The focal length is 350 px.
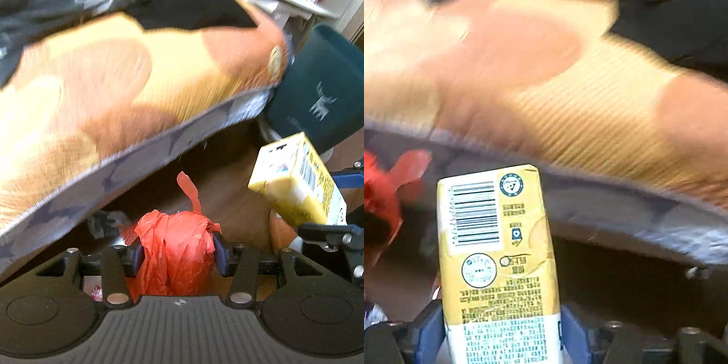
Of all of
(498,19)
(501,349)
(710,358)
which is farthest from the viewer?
(498,19)

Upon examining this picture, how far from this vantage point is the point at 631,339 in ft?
0.281

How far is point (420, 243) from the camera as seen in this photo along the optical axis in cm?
63.2

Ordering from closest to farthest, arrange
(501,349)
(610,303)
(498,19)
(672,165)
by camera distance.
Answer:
(501,349) → (672,165) → (498,19) → (610,303)

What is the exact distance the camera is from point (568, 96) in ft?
1.030

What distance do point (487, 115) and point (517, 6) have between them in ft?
0.561

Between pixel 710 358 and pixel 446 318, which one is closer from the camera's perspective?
pixel 710 358

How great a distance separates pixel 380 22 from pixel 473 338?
0.417m

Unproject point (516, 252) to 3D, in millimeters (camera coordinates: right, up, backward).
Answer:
(-10, -24, -119)

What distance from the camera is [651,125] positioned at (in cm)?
30.6

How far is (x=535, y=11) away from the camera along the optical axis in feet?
1.262

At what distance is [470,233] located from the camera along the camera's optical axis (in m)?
0.120

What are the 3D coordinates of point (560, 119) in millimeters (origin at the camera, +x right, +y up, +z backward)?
(13, 56, -311)

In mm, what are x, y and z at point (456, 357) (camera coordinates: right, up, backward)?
(-30, -60, -108)

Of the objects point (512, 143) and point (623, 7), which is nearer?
point (512, 143)

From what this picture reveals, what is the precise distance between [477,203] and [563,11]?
341 mm

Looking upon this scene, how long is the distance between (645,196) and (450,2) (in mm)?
332

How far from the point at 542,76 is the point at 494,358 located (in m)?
0.267

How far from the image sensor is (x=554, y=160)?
1.072 feet

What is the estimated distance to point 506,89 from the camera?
316 millimetres

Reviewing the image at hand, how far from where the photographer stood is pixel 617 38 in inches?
13.97

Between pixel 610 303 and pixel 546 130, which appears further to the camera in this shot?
pixel 610 303

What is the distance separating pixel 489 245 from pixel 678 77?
11.22 inches
